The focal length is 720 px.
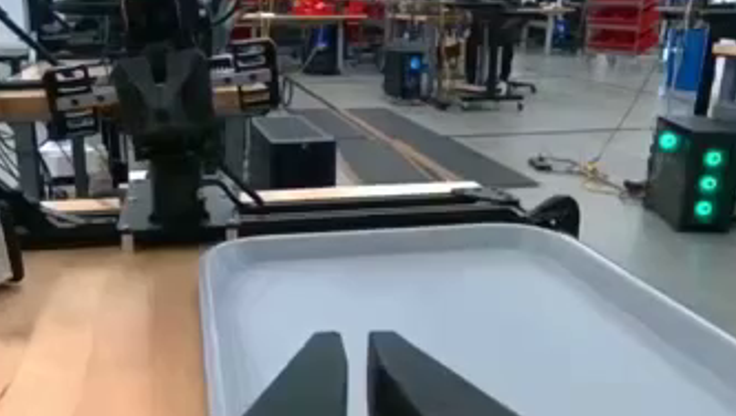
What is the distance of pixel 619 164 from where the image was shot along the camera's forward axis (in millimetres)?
4645

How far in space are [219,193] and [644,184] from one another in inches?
151.58

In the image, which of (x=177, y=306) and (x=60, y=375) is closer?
(x=60, y=375)

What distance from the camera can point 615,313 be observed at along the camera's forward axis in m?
0.60

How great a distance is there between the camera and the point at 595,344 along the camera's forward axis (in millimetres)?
548

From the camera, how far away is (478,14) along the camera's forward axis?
576.2 centimetres

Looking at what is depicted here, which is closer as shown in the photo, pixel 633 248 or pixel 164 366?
pixel 164 366

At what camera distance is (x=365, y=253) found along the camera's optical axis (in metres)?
0.73

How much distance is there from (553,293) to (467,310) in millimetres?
91

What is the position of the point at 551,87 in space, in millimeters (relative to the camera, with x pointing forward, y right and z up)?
(6170, 1486, 981)

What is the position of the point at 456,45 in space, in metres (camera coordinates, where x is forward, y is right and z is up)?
(5.925, 0.684, 1.288)

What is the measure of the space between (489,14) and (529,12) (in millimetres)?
299

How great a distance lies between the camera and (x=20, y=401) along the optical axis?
440mm

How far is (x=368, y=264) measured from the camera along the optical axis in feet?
2.33

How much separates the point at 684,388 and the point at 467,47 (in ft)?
18.23

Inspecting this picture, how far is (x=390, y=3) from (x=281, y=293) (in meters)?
5.36

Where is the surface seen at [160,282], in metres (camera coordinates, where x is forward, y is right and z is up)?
(0.652, -0.195, -0.069)

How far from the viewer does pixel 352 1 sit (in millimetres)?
5719

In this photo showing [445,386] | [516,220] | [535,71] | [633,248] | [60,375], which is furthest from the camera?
[535,71]

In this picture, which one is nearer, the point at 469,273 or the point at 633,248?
the point at 469,273

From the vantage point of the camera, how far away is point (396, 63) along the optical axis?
583.3 cm

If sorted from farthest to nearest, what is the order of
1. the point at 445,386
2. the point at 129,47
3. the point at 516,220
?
the point at 516,220 → the point at 129,47 → the point at 445,386

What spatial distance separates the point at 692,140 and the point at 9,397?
3.83m
